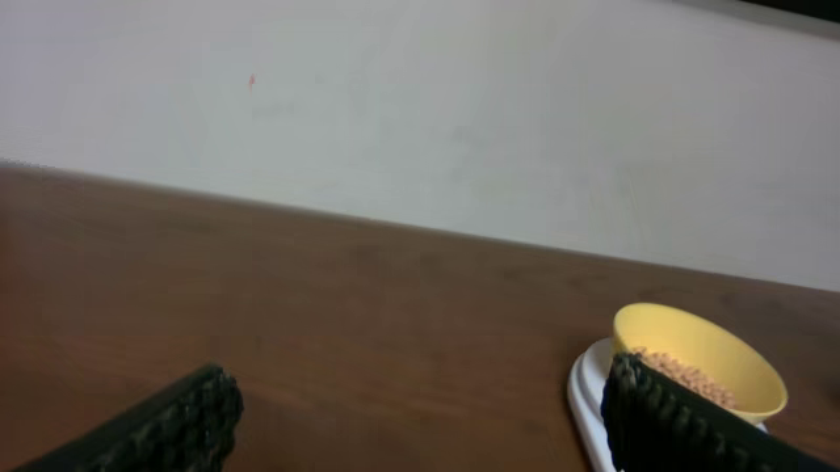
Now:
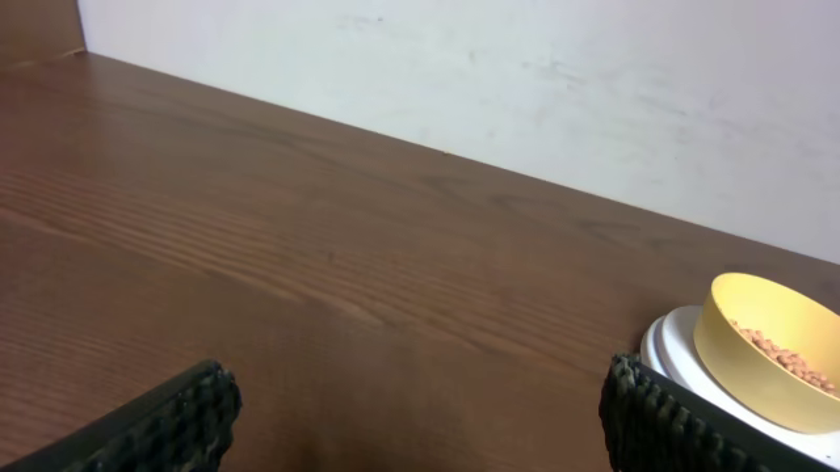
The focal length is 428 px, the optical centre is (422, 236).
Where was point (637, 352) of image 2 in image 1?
[565, 391]
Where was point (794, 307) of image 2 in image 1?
[687, 328]
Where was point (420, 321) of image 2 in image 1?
[355, 397]
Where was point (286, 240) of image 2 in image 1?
[211, 333]
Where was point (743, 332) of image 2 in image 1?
[650, 357]
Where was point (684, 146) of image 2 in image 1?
[583, 190]
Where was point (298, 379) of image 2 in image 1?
out of view
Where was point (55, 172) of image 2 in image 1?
out of view
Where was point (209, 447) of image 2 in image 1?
on the gripper
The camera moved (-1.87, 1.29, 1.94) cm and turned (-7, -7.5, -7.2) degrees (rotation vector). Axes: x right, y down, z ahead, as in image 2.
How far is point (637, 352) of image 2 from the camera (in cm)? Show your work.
Match in image 1: (565, 391)
Lens distortion: small
Without the rotation = (565, 391) rotated by (7, 7.5, 7.2) degrees = (605, 360)
Parallax in x = 605 - 637 = -32 px
Pixels from centre = 605 - 422 = 183 px
Depth = (focal length * move right - pixels from centre * move ahead) / parallax = (428 * (-1.87) - 183 * 1.94) / (-32) = (-800.36 - 355.02) / (-32) = -1155.38 / (-32) = 36.1 cm
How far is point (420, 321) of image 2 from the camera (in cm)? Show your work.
Match in image 1: (355, 397)
Lens distortion: small
Without the rotation = (355, 397) rotated by (7, 7.5, 7.2) degrees = (397, 332)
Parallax in x = 397 - 420 = -23 px
Pixels from centre = 397 - 422 = -25 px
Depth = (focal length * move right - pixels from centre * move ahead) / parallax = (428 * (-1.87) - (-25) * 1.94) / (-23) = (-800.36 - (-48.5)) / (-23) = -751.86 / (-23) = 32.7 cm
